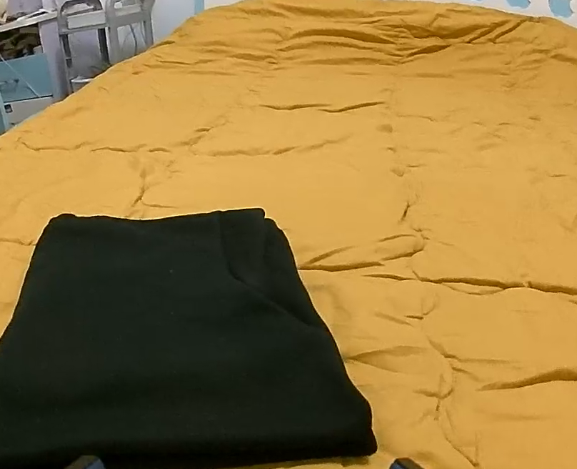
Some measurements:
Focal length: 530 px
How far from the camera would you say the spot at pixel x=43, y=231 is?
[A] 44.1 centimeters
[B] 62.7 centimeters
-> B
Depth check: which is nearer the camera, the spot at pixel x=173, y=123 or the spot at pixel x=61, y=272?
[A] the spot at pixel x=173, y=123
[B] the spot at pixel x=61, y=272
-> B
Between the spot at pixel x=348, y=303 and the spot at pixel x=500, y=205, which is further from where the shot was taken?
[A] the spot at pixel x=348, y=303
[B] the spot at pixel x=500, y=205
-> B
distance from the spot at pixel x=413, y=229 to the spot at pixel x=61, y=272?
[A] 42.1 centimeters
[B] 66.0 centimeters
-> A
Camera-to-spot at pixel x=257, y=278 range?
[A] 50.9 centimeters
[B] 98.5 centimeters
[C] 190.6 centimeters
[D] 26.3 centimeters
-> A
